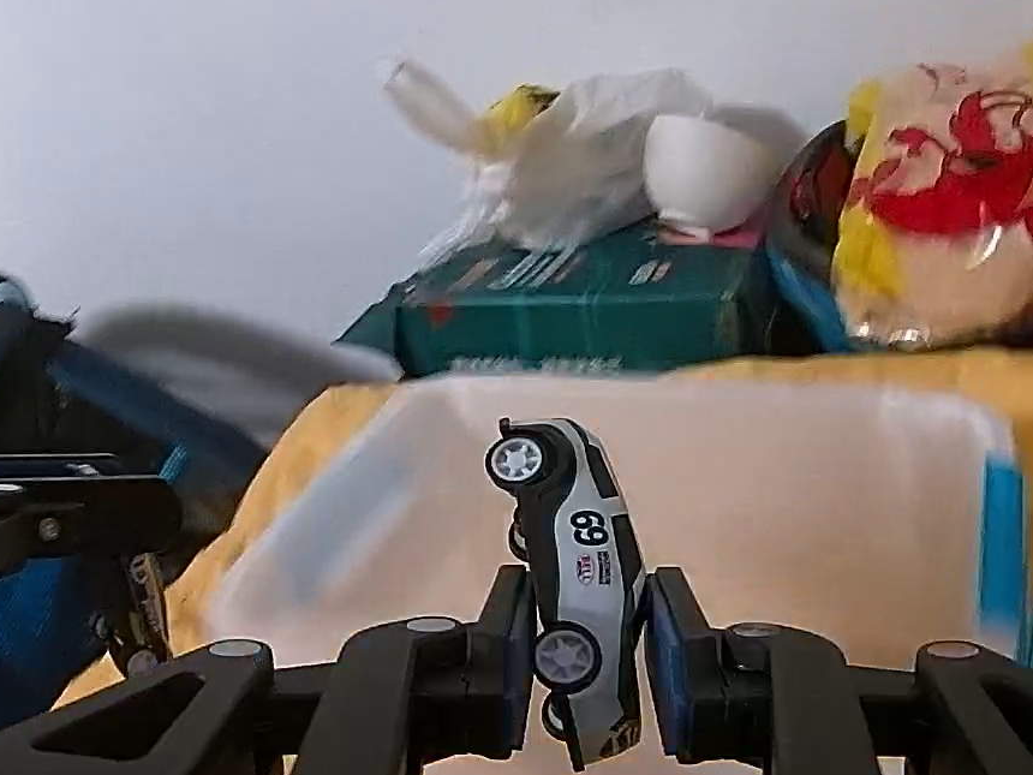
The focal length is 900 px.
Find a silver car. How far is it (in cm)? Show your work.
Pixel: (583, 582)
Edge pixels: (544, 422), (618, 754)
Size in the image = √((618 − 544)² + (754 − 422)²) = 340 px
Real size ≈ 4.7 cm
Depth = focal length × real size ÷ size in the image = 900 × 4.7 ÷ 340 = 12.4 cm
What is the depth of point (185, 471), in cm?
78.7
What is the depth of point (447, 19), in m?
0.684
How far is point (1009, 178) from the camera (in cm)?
38.2
